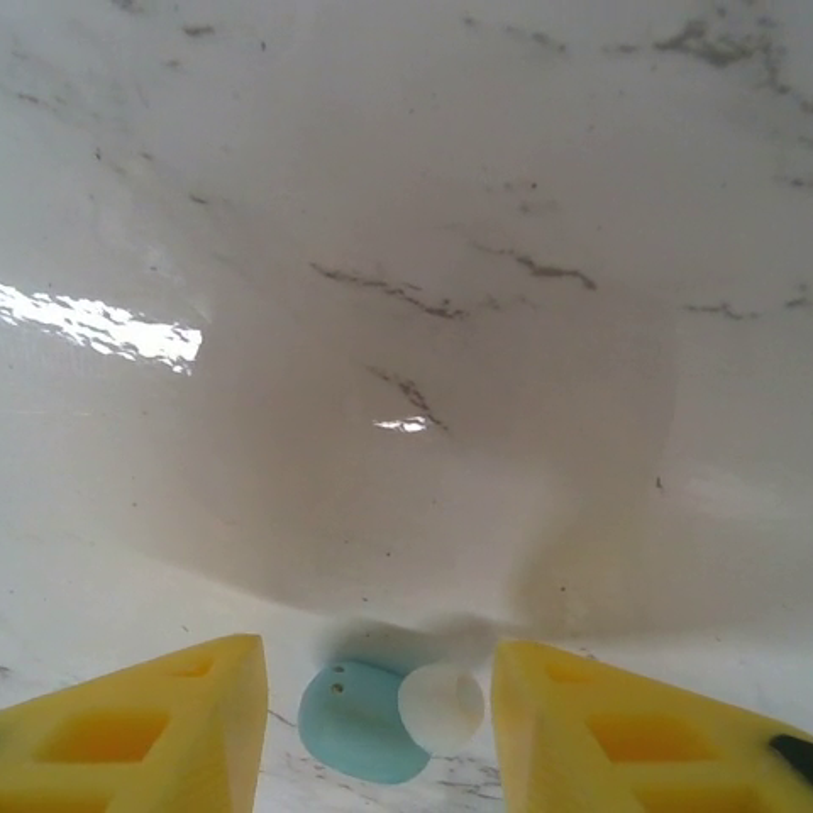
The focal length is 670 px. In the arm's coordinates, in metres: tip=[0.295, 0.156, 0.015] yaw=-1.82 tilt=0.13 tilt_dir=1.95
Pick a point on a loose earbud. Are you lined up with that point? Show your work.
Loose earbud: pixel (351, 727)
Where the gripper would land: (384, 622)
Error right in the picture ~ -0.003 m
Error up in the picture ~ -0.009 m
Picture right, in the arm's axes = (cos(yaw), sin(yaw)) = (cos(-1.82), sin(-1.82)) = (-0.247, -0.969)
Picture up, in the arm's axes = (-sin(yaw), cos(yaw)) = (0.969, -0.247)
Move = error right * picture right + error up * picture up = -0.003 * (-0.247, -0.969) + (-0.009) * (0.969, -0.247) = (-0.008, 0.005) m
Goal = tip + move = (0.295, 0.156) + (-0.008, 0.005) = (0.287, 0.161) m
Distance to move = sqrt((-0.008)**2 + 0.005**2) = 0.009 m
Lined up (within 0.02 m)? 0.009 < 0.02, so yes
